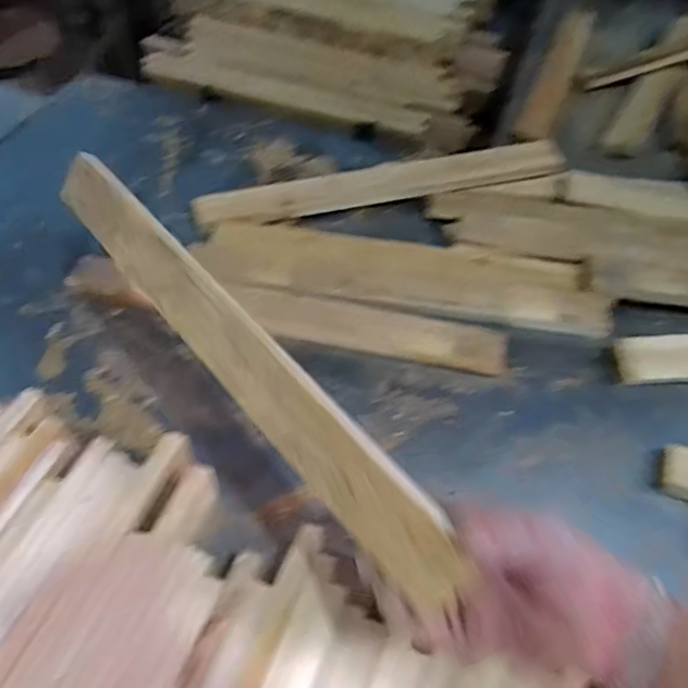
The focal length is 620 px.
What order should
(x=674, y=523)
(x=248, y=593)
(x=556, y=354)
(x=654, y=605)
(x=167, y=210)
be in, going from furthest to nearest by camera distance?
(x=167, y=210) > (x=556, y=354) > (x=674, y=523) > (x=248, y=593) > (x=654, y=605)

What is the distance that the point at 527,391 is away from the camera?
680mm

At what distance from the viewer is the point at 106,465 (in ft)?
1.78

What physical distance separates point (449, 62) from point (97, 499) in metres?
1.06

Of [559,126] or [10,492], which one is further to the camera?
[559,126]

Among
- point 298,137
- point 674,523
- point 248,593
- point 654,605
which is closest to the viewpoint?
point 654,605

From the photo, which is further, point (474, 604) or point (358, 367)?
point (358, 367)

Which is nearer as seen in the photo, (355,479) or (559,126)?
(355,479)

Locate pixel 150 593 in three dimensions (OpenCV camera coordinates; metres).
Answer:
(-0.150, 0.193, 0.481)

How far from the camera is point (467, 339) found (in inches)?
27.96

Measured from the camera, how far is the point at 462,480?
0.62 metres

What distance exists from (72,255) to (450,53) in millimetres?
832

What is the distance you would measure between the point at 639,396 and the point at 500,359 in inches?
6.16

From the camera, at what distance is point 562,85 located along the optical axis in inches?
41.41

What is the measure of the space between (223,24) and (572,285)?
2.770ft

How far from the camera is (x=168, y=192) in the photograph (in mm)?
847

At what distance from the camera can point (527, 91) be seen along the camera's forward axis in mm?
1079

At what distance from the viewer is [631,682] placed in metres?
0.36

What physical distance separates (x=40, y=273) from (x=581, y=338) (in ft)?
2.12

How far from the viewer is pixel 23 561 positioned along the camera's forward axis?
492 mm

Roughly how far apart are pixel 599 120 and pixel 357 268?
555mm

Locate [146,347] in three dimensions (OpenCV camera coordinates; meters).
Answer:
(-0.221, 0.004, 0.695)

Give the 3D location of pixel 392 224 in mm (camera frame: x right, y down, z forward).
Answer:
(67, -164, 852)
